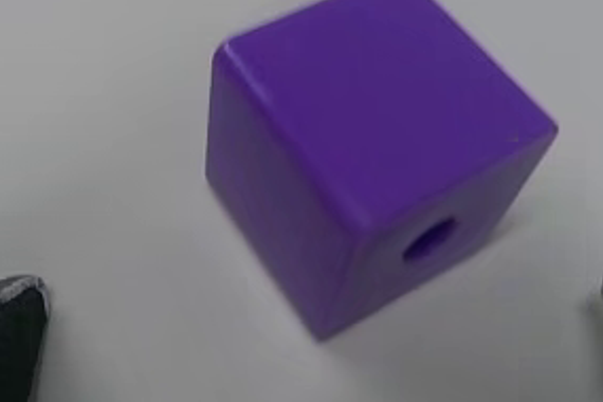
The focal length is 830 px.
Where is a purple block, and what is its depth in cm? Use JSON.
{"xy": [377, 144], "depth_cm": 8.7}
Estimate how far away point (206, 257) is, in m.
0.110
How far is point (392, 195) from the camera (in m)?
0.085
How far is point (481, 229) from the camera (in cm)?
10.3
